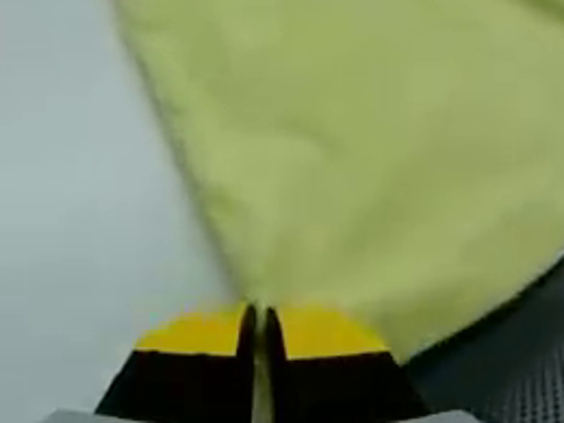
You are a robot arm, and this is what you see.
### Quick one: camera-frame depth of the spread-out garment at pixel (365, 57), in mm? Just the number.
170

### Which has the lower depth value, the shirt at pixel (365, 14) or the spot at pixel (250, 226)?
spot at pixel (250, 226)

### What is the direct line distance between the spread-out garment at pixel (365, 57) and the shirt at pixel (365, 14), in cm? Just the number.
2.4

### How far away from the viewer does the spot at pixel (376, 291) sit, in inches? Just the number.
5.6

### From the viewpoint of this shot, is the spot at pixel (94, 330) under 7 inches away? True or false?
True

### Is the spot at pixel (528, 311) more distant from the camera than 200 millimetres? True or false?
False

